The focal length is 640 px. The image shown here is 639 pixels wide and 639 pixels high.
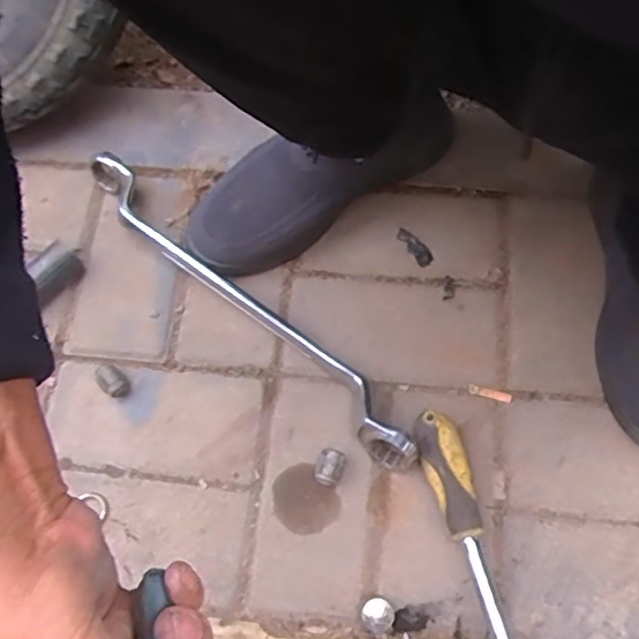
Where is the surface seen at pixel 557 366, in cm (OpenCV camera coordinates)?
(20.8, 4.1, 56.0)

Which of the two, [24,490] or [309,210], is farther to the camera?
[309,210]

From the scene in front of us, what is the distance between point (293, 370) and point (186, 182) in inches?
8.63

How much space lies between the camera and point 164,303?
598mm

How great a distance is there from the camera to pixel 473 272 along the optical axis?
0.60 m

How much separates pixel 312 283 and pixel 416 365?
12.4 cm

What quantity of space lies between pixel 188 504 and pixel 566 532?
0.31 meters

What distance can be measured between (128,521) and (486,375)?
1.073 ft

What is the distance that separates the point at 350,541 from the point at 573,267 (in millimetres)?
316

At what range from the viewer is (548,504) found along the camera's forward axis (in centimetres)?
51.9

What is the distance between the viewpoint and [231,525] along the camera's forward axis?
1.717 ft

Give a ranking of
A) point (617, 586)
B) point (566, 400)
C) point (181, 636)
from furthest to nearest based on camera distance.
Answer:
point (566, 400) → point (617, 586) → point (181, 636)

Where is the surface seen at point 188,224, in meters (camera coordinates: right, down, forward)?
(-0.125, -0.091, 0.619)

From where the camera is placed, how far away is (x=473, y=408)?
0.55m

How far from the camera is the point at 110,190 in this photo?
2.122 ft

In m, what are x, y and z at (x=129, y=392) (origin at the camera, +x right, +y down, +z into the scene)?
(-0.166, 0.065, 0.564)

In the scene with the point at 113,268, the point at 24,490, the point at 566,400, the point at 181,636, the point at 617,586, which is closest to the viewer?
the point at 24,490

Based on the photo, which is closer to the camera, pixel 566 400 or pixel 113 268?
pixel 566 400

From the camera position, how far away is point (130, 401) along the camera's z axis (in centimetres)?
56.2

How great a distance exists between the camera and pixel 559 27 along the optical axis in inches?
12.17

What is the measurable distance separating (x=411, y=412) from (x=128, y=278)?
29.4 cm

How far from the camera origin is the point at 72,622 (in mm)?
182

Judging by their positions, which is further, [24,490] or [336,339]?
[336,339]
